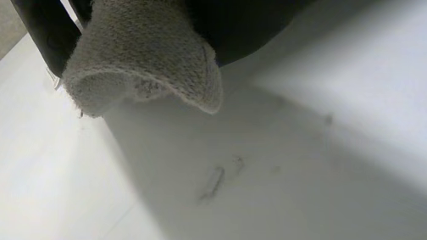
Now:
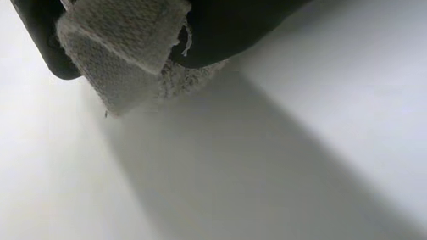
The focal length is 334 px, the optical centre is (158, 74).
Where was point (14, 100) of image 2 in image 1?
[35, 204]
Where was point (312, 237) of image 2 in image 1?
out of view
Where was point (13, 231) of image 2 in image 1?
out of view
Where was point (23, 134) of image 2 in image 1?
out of view
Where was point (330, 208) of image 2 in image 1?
out of view
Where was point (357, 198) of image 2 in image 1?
out of view
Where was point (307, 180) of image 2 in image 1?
out of view
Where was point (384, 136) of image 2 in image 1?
out of view
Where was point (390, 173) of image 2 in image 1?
out of view
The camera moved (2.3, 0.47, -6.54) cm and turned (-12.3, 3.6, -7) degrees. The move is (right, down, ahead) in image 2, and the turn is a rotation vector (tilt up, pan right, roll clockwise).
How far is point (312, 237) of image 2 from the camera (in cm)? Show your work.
Same point in image 1: out of view, so can't triangulate
Estimated depth ≈ 13.6 cm
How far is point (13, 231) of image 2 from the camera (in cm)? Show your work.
Same point in image 1: out of view, so can't triangulate
Estimated depth ≈ 22.0 cm
